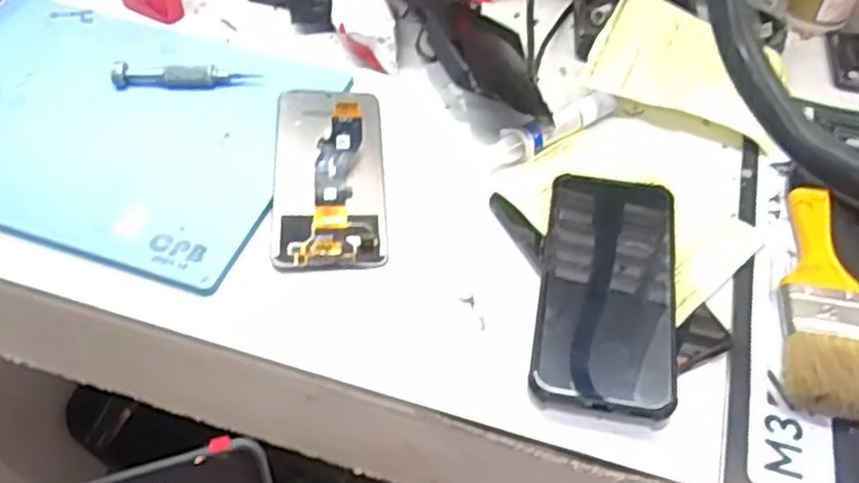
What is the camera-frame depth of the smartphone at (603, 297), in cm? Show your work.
Edges: (625, 182), (600, 409)
True size parallel to the image plane ≈ 13.6 cm
Apparent size = √((625 - 600)² + (409 - 182)²) = 228 px
Focal length ≈ 760 px
Distance = focal length · true size / apparent size = 760 · 13.6 / 228 = 45.3 cm
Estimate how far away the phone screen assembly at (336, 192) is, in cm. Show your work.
Edges: (329, 92), (329, 269)
True size parallel to the image plane ≈ 11.7 cm
Apparent size = 269 - 92 = 177 px
Distance = focal length · true size / apparent size = 760 · 11.7 / 177 = 50.2 cm
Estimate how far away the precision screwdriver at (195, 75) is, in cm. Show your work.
Edges: (110, 75), (261, 75)
True size parallel to the image plane ≈ 11.2 cm
Apparent size = 261 - 110 = 151 px
Distance = focal length · true size / apparent size = 760 · 11.2 / 151 = 56.4 cm
